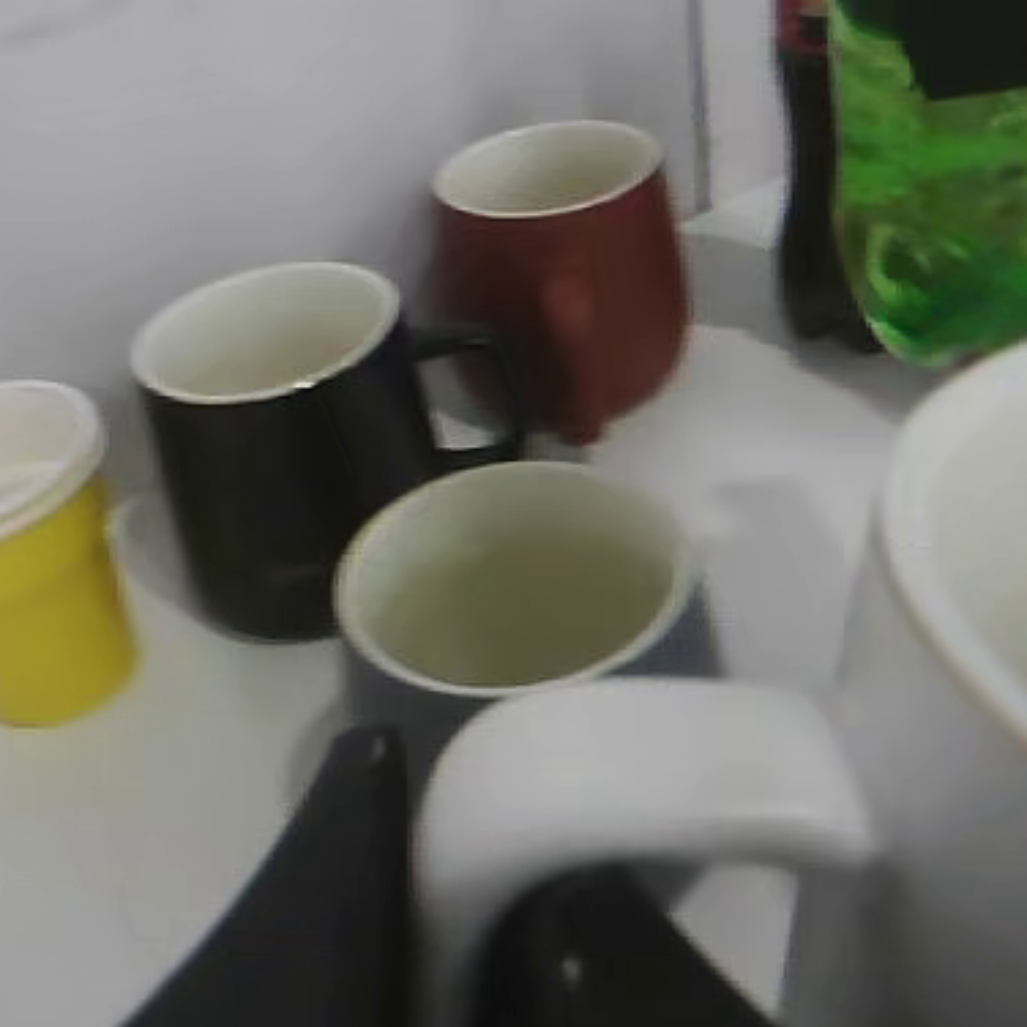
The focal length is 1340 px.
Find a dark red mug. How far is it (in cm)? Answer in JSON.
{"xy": [566, 271], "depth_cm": 44.3}
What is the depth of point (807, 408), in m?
0.47
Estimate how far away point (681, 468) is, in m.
0.46
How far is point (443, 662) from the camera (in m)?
0.33
